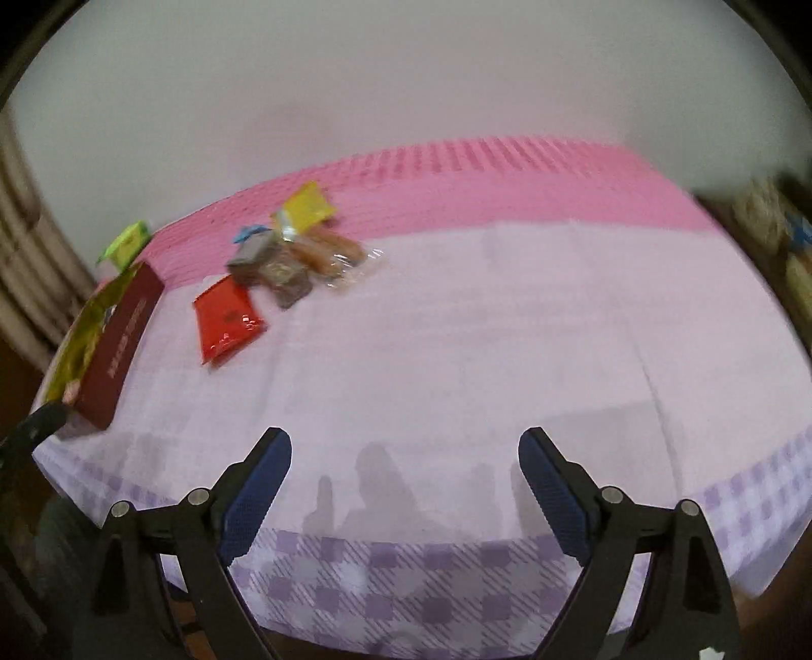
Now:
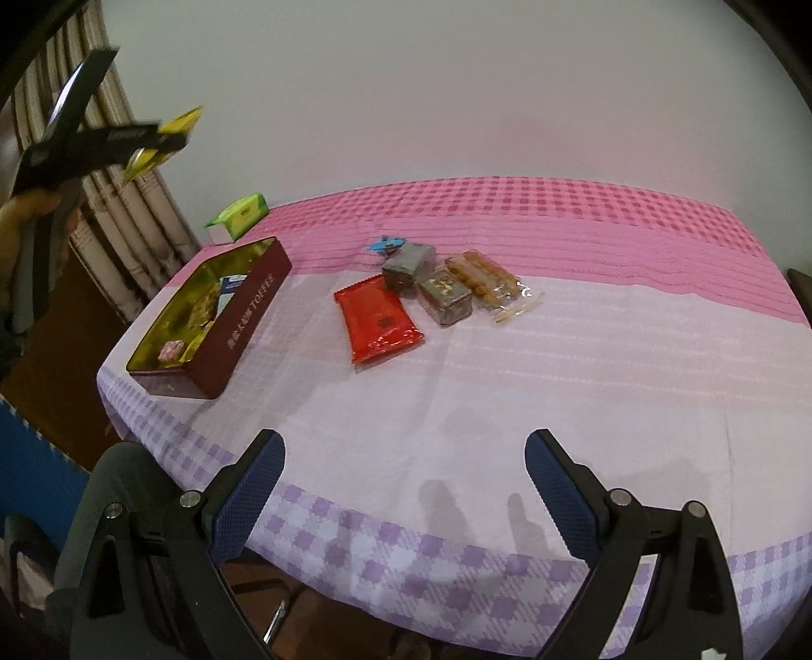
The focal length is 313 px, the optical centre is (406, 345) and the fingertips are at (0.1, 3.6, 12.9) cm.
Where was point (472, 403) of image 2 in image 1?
[312, 381]
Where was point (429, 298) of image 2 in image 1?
[268, 283]
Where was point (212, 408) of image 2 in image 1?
[105, 439]
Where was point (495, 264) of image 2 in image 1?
[336, 234]
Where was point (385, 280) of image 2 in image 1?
[234, 276]
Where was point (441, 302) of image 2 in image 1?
[275, 284]
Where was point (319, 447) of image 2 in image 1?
[185, 454]
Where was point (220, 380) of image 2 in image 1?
[108, 410]
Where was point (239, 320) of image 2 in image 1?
[116, 348]
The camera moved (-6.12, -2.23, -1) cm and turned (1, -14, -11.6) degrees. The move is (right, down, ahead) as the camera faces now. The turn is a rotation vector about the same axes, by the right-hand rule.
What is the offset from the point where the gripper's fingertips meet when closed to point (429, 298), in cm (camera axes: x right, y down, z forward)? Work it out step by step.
In image 1: (268, 283)
Lens distortion: too large to triangulate
Estimated depth: about 27.1 cm
Right of the camera = (x - centre x) * depth / focal length = (429 - 406) * 27.1 / 313 = 2.0 cm
Down from the camera = (y - centre y) * depth / focal length = (298 - 345) * 27.1 / 313 = -4.1 cm
From the fingertips = (right, down, depth) - fingertips = (2.0, -4.1, 27.1) - (0.1, 3.6, 12.9) = (1.9, -7.7, 14.2) cm
Is that point where the fingertips would close? no
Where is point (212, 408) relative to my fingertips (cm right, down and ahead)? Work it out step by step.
In image 1: (105, 439)
Lens distortion: large, but it mostly cancels out here
Without the rotation = (105, 439) rotated by (-1, 14, 11.6) degrees = (215, 383)
Shift in y = 383 - 408 = -25 px
Pixels from centre = 383 - 345 = 38 px
Depth = (focal length * move down - pixels from centre * move ahead) / shift = (313 * (-2.23) - 38 * (-1)) / (-25) = (-697.99 - (-38)) / (-25) = -659.99 / (-25) = 26.4 cm
Right of the camera: about -19.3 cm
Down from the camera: about 6.4 cm
From the fingertips = (right, down, depth) - fingertips = (-19.3, 6.4, 26.4) - (0.1, 3.6, 12.9) = (-19.4, 2.8, 13.5) cm
Is that point where the fingertips would close? no
